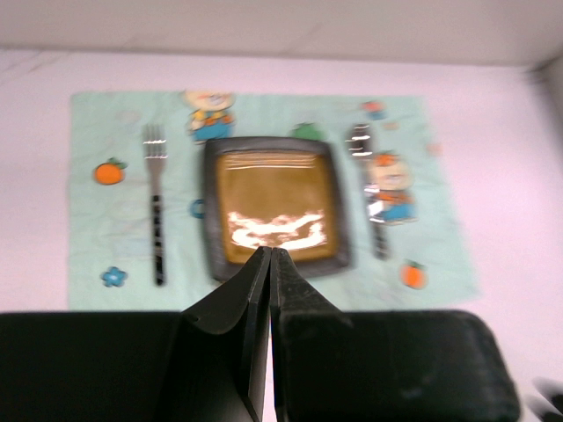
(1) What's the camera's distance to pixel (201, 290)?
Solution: 43.3 centimetres
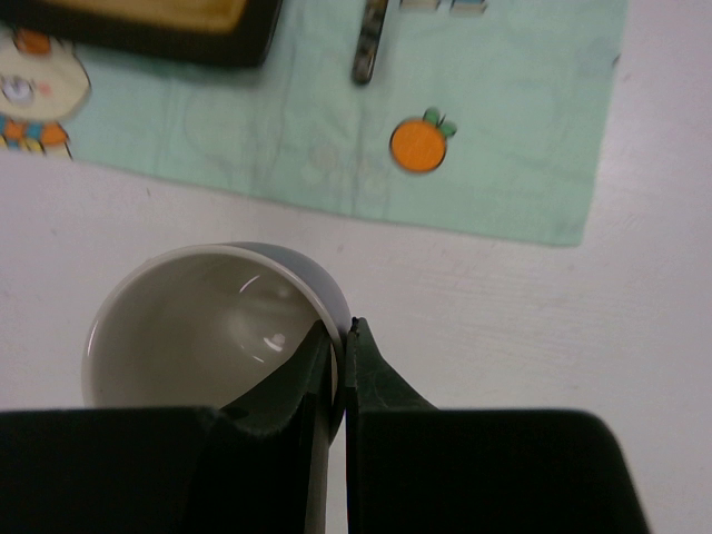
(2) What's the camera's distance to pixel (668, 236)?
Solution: 26.9 centimetres
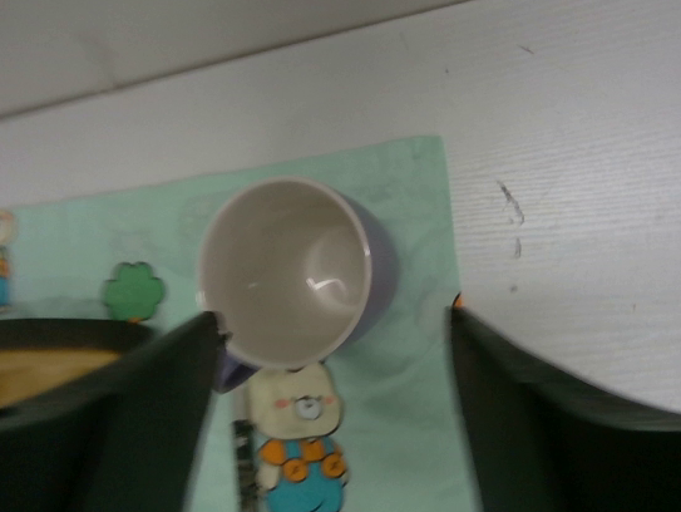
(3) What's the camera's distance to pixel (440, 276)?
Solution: 28.7 centimetres
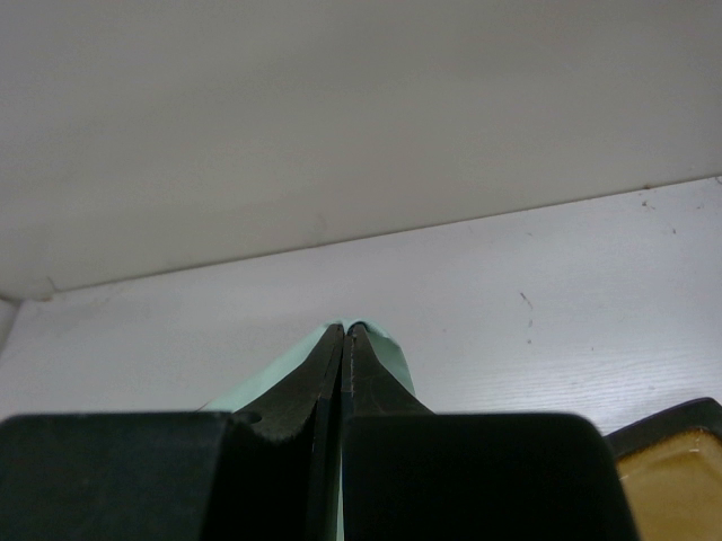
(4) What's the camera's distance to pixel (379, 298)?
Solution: 57.4 centimetres
